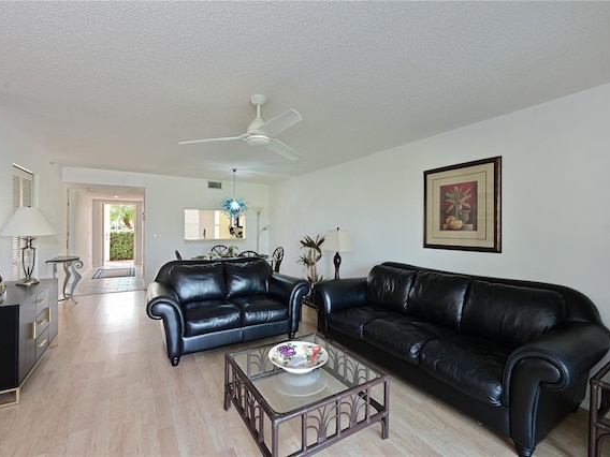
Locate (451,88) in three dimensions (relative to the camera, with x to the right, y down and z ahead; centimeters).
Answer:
(115, -110, 233)

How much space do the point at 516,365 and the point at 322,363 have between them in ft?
3.97

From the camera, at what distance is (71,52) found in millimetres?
1789

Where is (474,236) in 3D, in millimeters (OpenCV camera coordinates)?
(1793, 86, 3152)

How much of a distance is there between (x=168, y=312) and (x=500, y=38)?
331 centimetres

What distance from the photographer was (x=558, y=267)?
255 cm

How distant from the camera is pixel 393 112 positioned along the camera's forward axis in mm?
2804

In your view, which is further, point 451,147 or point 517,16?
point 451,147

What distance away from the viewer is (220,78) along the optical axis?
2125 millimetres

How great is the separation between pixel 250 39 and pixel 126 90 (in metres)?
1.28

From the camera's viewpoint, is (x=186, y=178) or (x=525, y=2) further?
(x=186, y=178)

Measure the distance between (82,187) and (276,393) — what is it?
21.4 ft

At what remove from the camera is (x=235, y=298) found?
3695 mm

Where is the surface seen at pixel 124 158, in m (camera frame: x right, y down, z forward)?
(-2.94, -1.14, 4.67)

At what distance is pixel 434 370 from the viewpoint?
7.25 feet

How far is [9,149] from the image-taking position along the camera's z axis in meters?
3.14

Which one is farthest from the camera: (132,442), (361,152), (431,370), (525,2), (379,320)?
(361,152)

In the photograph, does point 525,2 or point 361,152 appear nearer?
point 525,2

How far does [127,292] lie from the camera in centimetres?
598

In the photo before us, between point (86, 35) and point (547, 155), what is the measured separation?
3537 millimetres

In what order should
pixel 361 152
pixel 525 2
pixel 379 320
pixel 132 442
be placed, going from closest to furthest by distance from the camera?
pixel 525 2
pixel 132 442
pixel 379 320
pixel 361 152

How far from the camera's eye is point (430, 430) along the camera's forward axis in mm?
2038

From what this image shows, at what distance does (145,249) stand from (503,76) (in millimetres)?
6582
